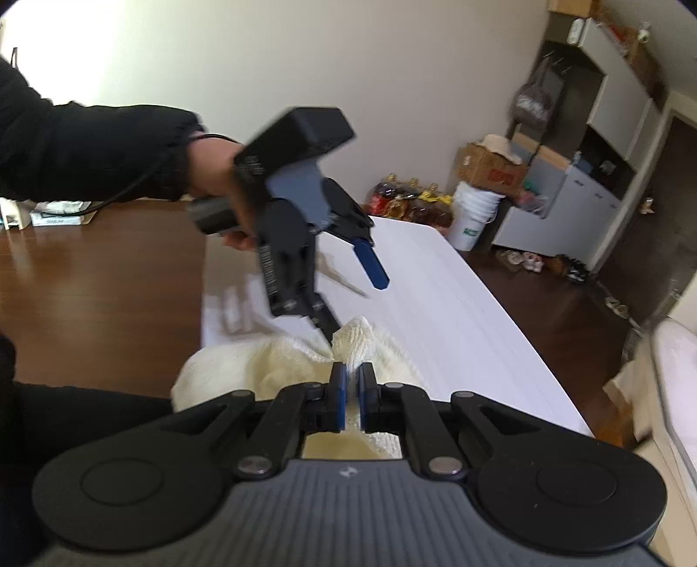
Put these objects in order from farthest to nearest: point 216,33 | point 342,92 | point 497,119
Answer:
point 497,119 > point 342,92 > point 216,33

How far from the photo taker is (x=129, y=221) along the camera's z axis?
135.8 centimetres

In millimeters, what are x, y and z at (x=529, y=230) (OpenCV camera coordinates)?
(1336, -489, 2092)

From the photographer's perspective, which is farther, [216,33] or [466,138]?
[466,138]

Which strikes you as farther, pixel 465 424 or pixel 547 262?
pixel 547 262

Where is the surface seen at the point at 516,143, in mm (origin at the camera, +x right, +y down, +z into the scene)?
(1254, -1141, 1983)

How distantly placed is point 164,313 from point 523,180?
2206 millimetres

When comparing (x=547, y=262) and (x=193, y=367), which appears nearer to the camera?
(x=193, y=367)

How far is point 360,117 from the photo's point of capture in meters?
1.612

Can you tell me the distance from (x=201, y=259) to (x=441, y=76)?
5.453 feet

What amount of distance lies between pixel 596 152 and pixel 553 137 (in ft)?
2.305

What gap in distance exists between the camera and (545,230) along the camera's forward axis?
2.138 metres

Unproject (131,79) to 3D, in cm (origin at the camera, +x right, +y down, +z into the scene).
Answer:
(-110.7, -110.3, 107.7)

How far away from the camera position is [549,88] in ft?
5.430

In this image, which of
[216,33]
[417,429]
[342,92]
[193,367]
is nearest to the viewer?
[417,429]

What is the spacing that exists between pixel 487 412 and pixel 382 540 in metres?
0.053

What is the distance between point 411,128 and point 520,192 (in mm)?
867

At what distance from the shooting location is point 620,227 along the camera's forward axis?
7.475ft

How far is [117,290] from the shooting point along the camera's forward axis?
101.7cm

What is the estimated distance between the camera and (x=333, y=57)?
4.410ft

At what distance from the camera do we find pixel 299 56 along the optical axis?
4.254ft

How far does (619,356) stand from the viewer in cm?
170.8

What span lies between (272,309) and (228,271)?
5.32 inches
